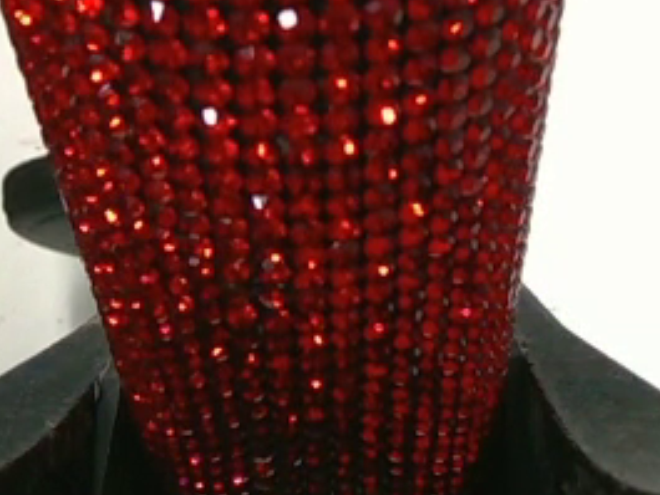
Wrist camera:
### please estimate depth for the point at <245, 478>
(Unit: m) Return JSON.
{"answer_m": 0.075}

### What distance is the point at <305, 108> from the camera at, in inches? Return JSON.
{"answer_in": 2.5}

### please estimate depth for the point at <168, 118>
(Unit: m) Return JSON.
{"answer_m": 0.065}

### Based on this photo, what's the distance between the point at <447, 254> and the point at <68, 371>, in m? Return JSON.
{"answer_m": 0.045}

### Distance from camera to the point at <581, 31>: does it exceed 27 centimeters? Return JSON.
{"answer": true}

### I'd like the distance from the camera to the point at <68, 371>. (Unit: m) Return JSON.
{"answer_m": 0.101}

